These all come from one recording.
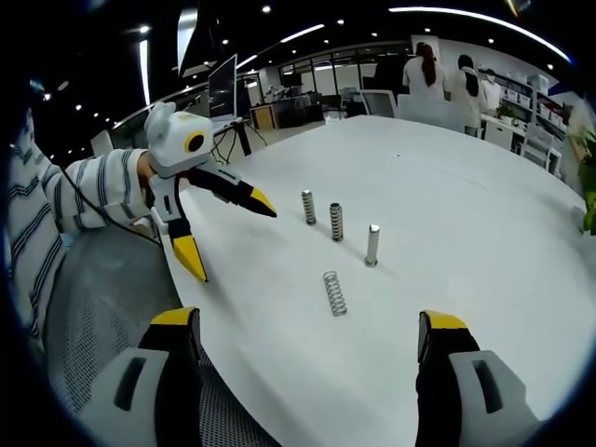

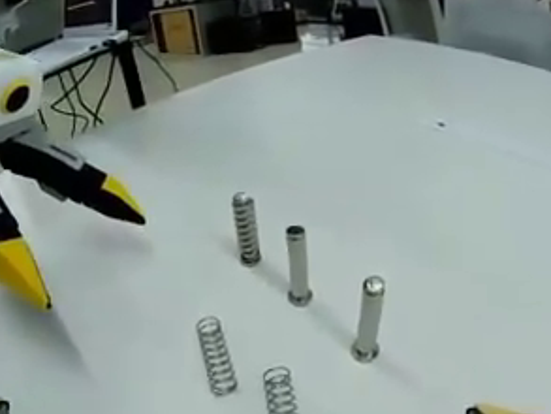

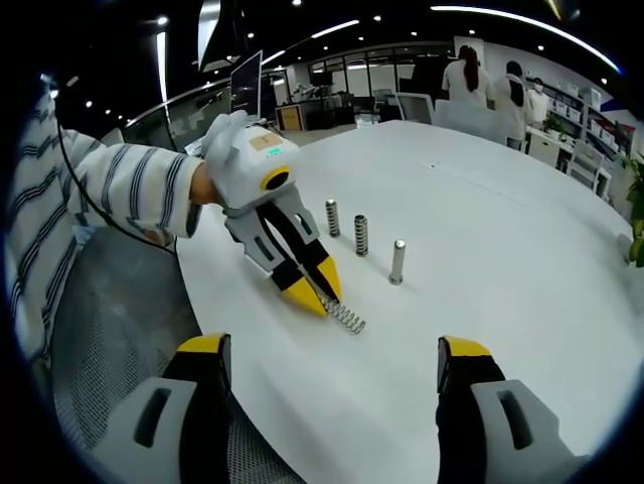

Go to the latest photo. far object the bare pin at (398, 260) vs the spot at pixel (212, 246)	The spot at pixel (212, 246)
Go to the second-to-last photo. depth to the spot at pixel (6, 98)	22 centimeters
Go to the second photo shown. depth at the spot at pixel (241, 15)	482 centimeters
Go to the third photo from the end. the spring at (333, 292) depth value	21 centimeters
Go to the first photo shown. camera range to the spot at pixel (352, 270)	24 centimeters
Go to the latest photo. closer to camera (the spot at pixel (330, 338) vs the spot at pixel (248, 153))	The spot at pixel (248, 153)
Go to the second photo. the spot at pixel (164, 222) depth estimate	37 centimeters
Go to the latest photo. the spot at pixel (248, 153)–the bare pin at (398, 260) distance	17 centimeters
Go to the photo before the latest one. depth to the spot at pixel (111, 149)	55 centimeters
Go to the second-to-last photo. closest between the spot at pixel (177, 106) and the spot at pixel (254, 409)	The spot at pixel (254, 409)
